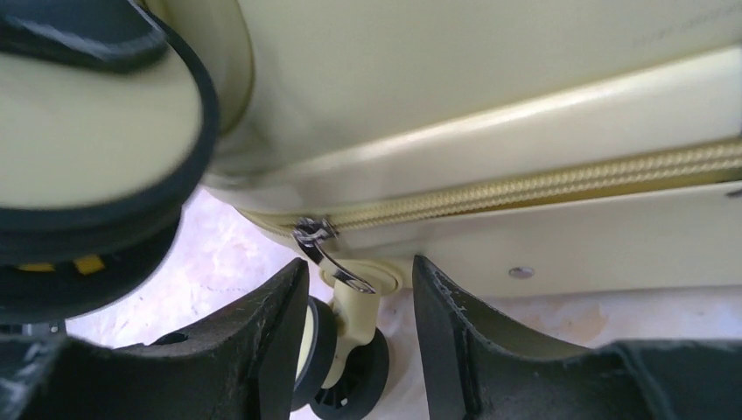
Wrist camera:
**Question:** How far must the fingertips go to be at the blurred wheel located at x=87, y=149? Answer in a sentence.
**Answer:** The gap between the jaw tips and the blurred wheel located at x=87, y=149 is about 102 mm.

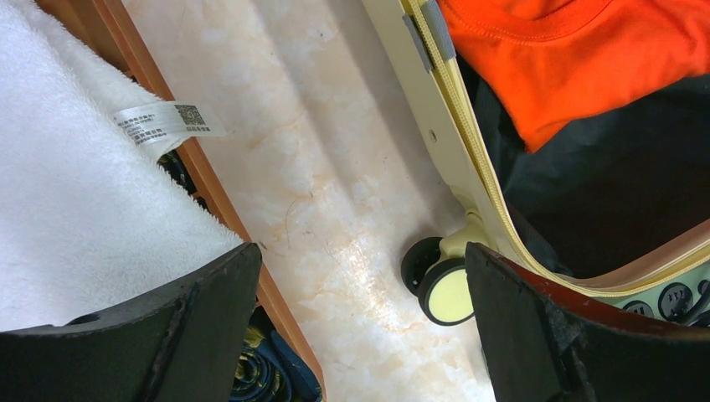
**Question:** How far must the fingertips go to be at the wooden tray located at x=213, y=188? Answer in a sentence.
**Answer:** The gap between the jaw tips and the wooden tray located at x=213, y=188 is about 147 mm.

